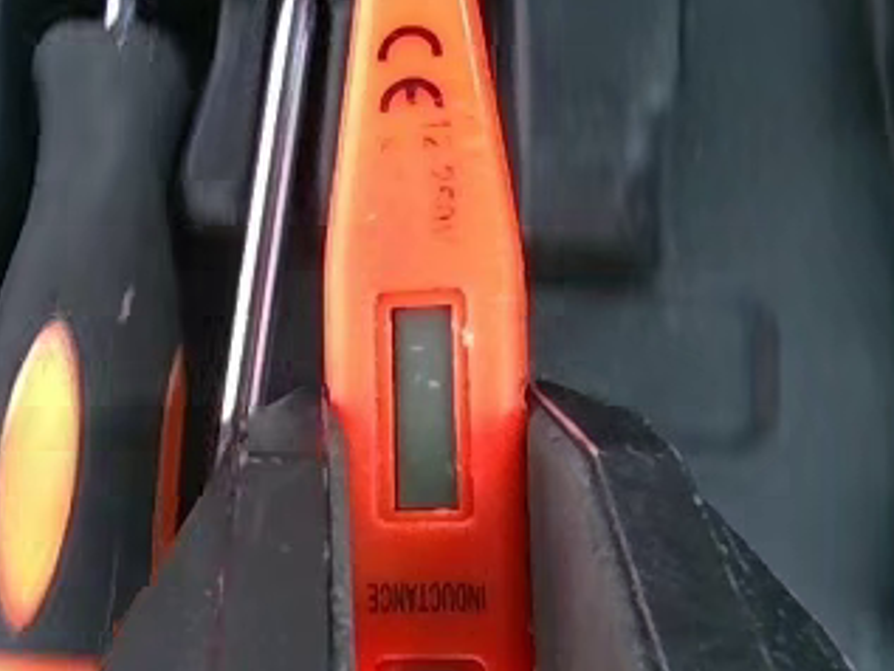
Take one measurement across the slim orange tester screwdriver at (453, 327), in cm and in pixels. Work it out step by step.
Actual size ≈ 1.7 cm
Edge pixels: (326, 332), (527, 325)
Size in the image = √((527 - 326)² + (332 - 325)²) = 201 px
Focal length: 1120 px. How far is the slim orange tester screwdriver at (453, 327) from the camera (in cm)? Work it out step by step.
Distance = focal length × actual size / size in the image = 1120 × 1.7 / 201 = 9.5 cm
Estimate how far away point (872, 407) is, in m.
0.131
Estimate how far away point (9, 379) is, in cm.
12.1
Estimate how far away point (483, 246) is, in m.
0.096
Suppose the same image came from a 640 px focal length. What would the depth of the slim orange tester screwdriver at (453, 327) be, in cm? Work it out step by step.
Distance = focal length × actual size / size in the image = 640 × 1.7 / 201 = 5.4 cm
